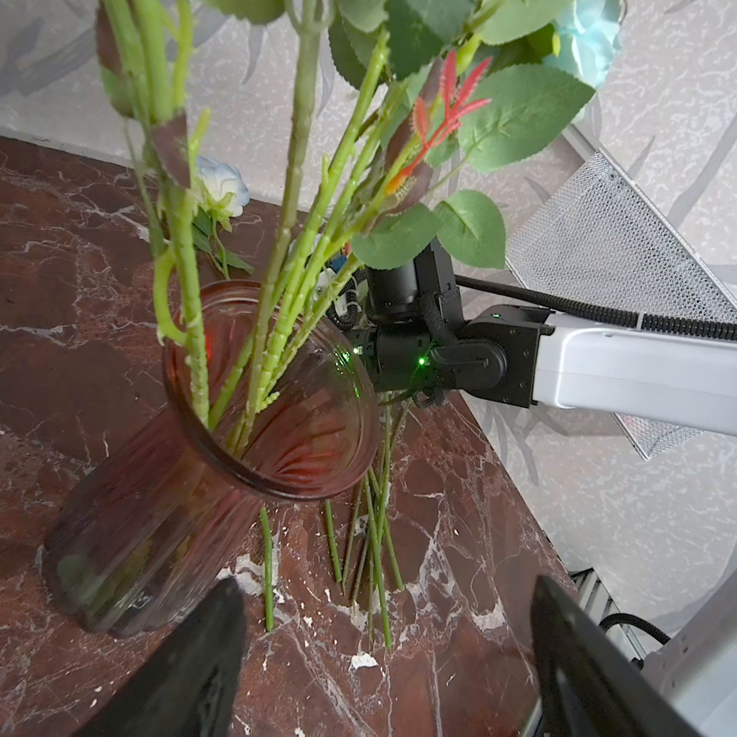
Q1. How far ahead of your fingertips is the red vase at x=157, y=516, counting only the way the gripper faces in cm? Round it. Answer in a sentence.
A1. The remaining forward travel before the fingers are even with the red vase is 8 centimeters.

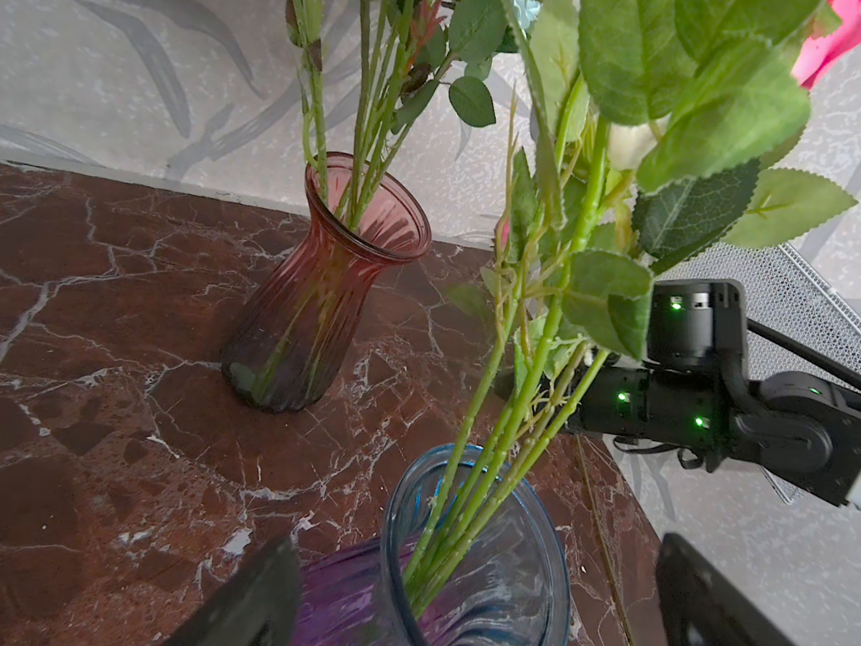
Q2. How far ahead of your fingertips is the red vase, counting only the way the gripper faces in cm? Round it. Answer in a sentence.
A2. The remaining forward travel before the fingers are even with the red vase is 25 centimeters.

